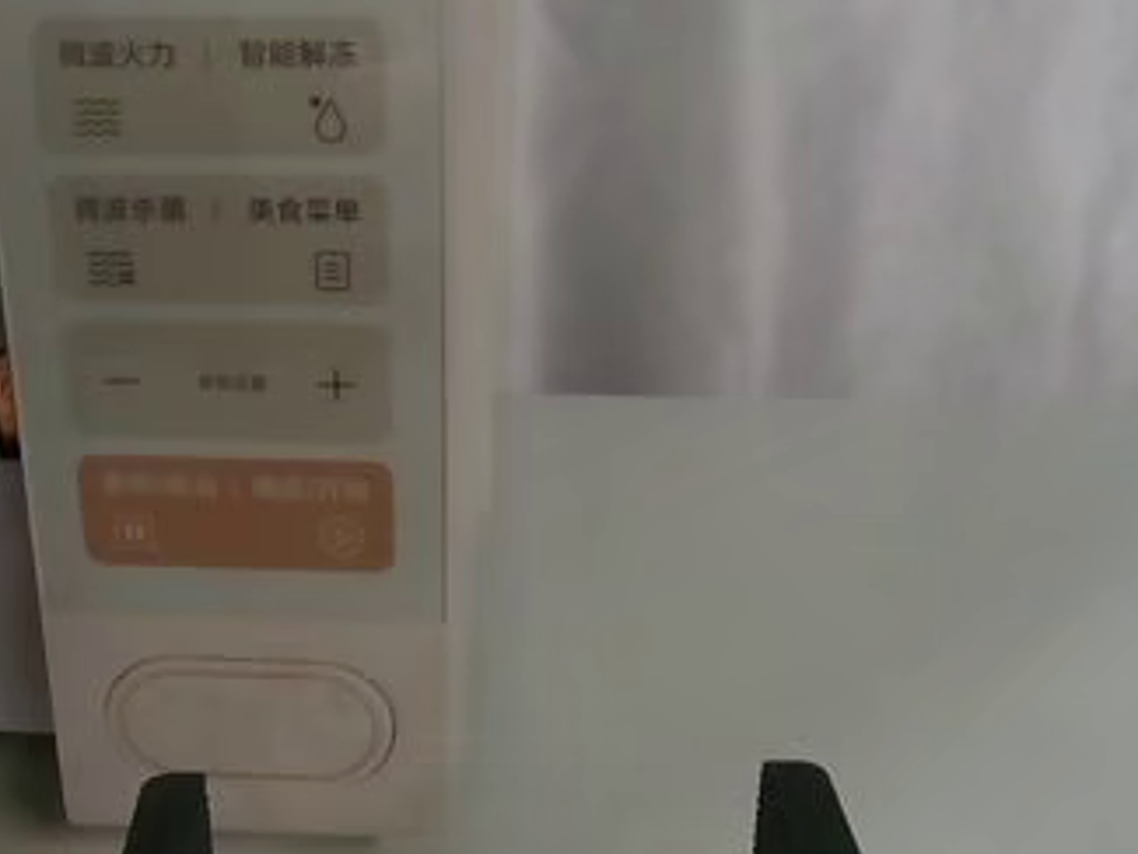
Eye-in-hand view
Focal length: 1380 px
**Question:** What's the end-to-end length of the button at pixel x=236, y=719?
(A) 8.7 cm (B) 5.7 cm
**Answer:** (B) 5.7 cm

